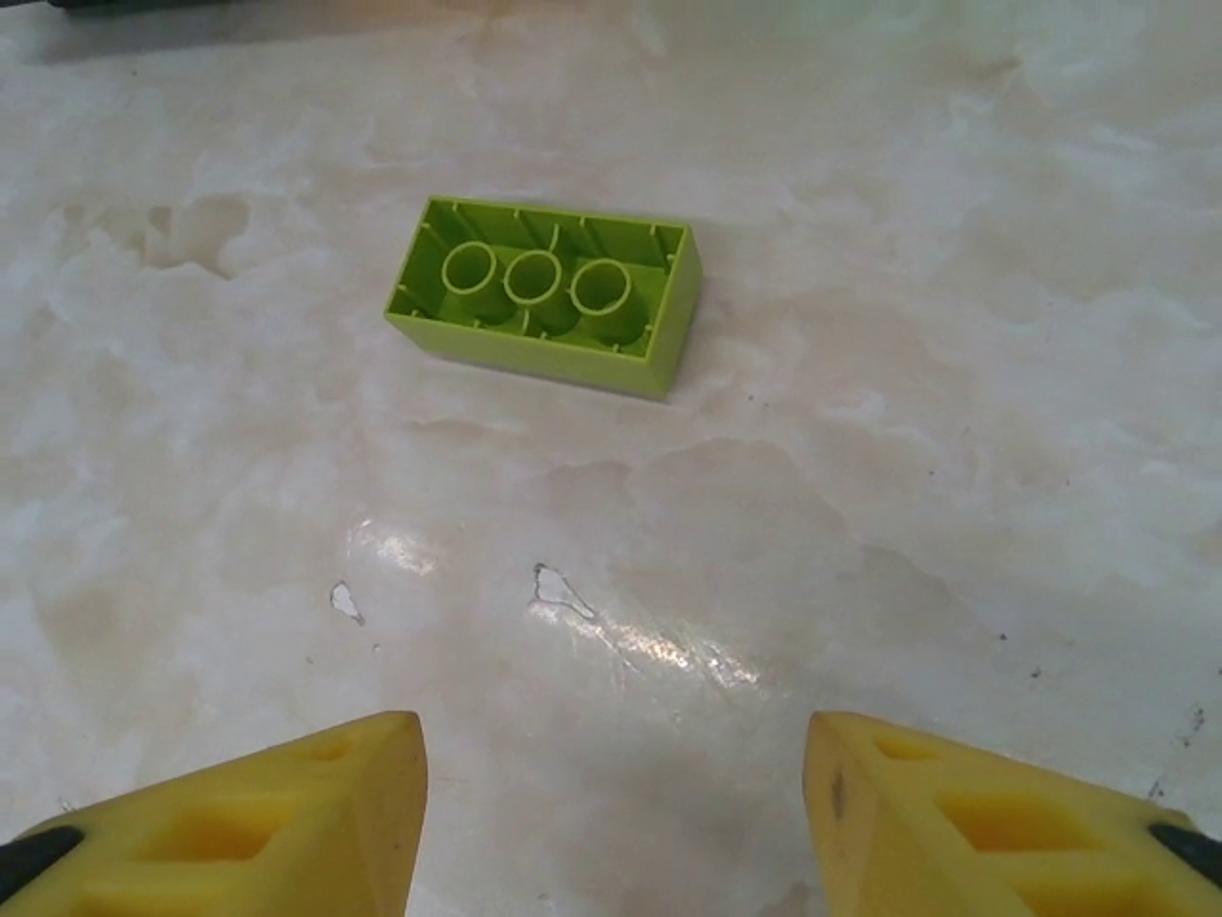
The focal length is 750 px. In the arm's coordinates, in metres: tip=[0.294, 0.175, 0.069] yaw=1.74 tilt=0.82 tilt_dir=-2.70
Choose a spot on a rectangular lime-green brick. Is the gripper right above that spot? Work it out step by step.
Rectangular lime-green brick: at (545, 297)
Spot straight below the gripper: (698, 740)
Offset right in the picture ≈ -0.024 m
Offset up in the picture ≈ 0.088 m
Picture right, in the arm's axes = (cos(yaw), sin(yaw)) = (cos(1.74), sin(1.74)) = (-0.168, 0.986)
Picture up, in the arm's axes = (-sin(yaw), cos(yaw)) = (-0.986, -0.168)
Move = offset right × picture right + offset up × picture up = -0.024 × (-0.168, 0.986) + 0.088 × (-0.986, -0.168) = (-0.083, -0.038) m
Goal = tip + move = (0.294, 0.175) + (-0.083, -0.038) = (0.211, 0.137) m
Length of the move = √((-0.083)² + (-0.038)²) = 0.091 m
Lined up (within 0.02 m)? 0.091 ≥ 0.02, so no
